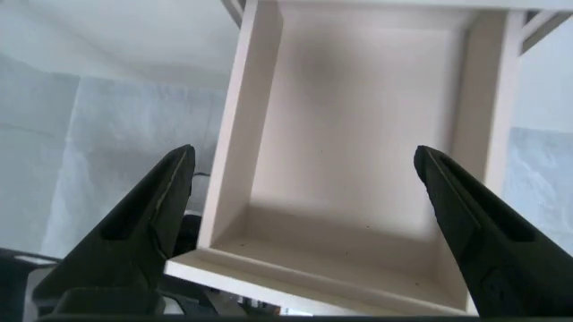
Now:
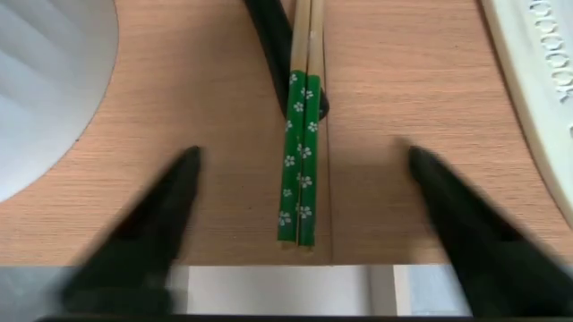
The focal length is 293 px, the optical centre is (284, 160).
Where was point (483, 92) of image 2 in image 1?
out of view
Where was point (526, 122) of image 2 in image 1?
out of view
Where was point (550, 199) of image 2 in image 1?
out of view
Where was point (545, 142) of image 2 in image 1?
out of view
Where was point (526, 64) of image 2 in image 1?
out of view
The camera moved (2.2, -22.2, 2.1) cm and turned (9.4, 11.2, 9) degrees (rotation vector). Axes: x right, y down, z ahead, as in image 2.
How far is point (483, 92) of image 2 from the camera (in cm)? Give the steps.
Match in image 1: out of view, so can't triangulate
Depth by eye ≈ 15.4 cm
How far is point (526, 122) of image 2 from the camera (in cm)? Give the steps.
Match in image 1: out of view, so can't triangulate
Depth by eye ≈ 14.6 cm
